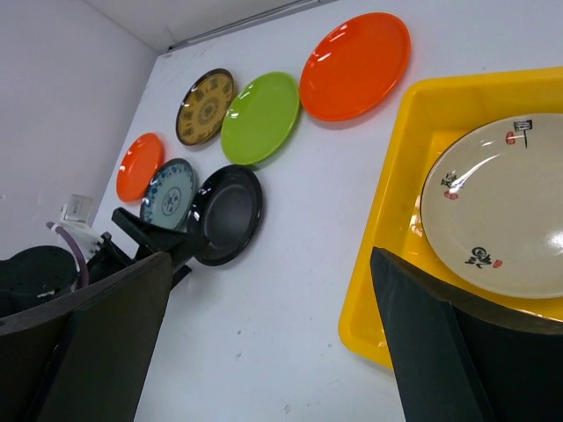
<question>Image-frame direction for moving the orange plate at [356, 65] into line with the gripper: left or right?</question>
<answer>left</answer>
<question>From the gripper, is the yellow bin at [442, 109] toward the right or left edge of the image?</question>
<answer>right</answer>
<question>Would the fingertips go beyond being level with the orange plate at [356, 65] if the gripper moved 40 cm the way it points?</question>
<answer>Yes</answer>
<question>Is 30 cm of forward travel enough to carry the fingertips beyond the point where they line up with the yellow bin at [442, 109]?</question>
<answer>Yes</answer>
